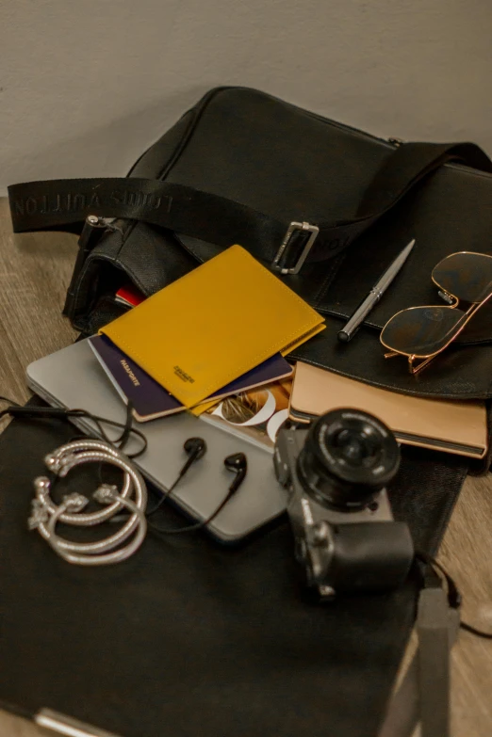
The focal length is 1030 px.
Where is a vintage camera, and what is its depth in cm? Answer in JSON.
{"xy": [343, 502], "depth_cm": 65.1}
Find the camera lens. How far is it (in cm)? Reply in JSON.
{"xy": [348, 458], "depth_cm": 64.3}
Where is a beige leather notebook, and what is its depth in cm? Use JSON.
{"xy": [393, 410], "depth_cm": 74.3}
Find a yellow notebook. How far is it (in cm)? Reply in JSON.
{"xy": [213, 325], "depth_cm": 77.5}
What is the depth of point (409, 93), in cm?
100.2
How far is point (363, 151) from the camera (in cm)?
89.6
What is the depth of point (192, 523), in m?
0.687
